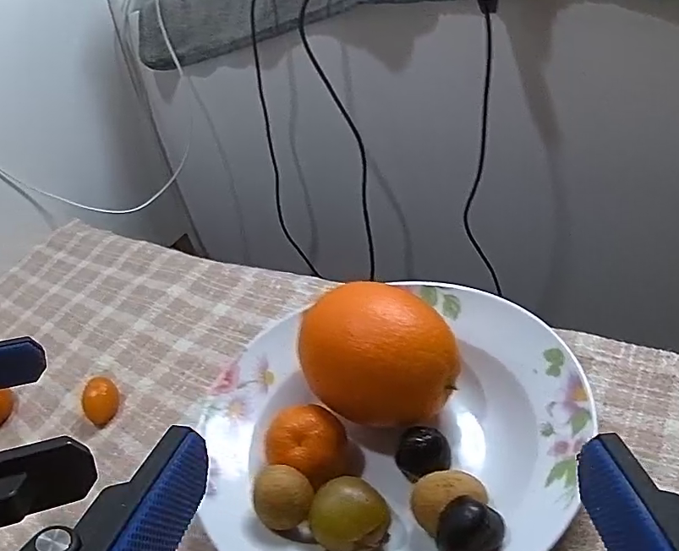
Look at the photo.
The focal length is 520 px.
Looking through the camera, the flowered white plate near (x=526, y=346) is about 23cm away.
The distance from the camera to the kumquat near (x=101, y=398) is 29cm.
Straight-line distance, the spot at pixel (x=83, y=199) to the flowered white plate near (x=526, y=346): 54cm.
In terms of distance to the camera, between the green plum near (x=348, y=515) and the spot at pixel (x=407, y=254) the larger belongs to the spot at pixel (x=407, y=254).
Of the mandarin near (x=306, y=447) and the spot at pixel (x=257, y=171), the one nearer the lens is the mandarin near (x=306, y=447).
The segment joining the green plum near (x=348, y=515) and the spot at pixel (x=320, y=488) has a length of 2cm.
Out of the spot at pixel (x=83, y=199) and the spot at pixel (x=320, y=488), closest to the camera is the spot at pixel (x=320, y=488).
